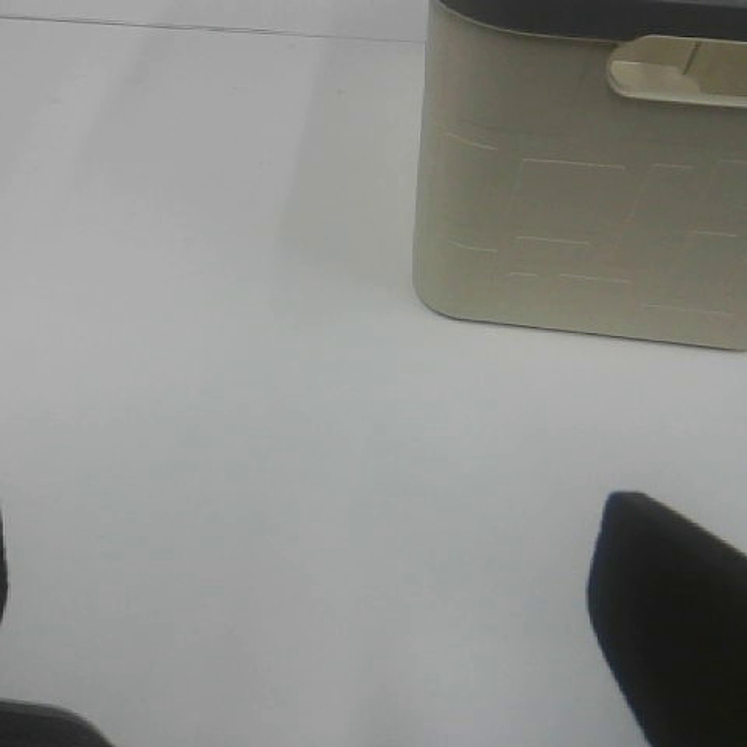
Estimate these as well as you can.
- If I wanted my jaws lined up with the beige bin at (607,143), how far would I slide sideways? A rough figure will do.
- right by 14 cm
- How much approach distance remains between the fingertips and the beige bin? A rough figure will do.
- 26 cm
- In the wrist cam view, is the beige bin up or down from where the gripper points, and by how much? A rough figure will do.
- up by 3 cm
